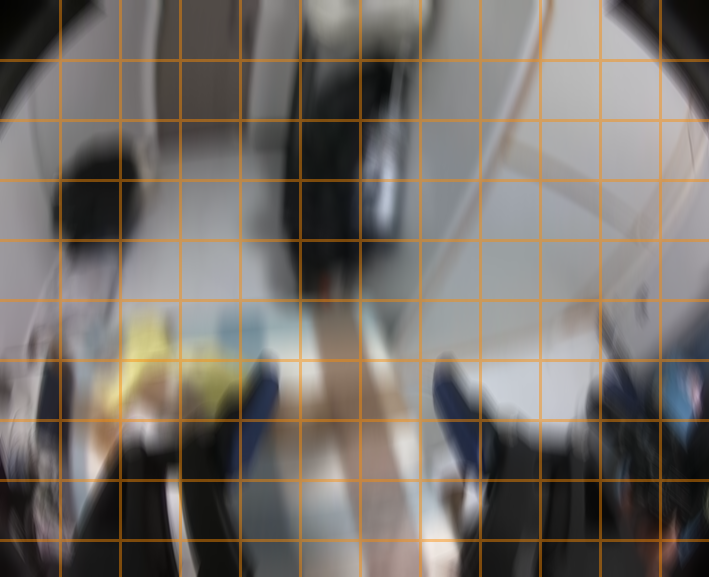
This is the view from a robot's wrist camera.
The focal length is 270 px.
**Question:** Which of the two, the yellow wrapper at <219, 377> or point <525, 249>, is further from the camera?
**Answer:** Point <525, 249>

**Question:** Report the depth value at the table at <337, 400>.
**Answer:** 0.293 metres

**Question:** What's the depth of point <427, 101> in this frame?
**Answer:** 0.297 metres

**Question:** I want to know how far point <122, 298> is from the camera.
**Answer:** 0.749 metres

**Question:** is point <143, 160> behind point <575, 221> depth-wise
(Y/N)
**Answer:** Y

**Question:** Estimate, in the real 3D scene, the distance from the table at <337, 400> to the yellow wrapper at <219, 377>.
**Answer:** 0.134 metres

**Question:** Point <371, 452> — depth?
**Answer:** 0.260 metres

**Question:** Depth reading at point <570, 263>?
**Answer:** 0.479 metres

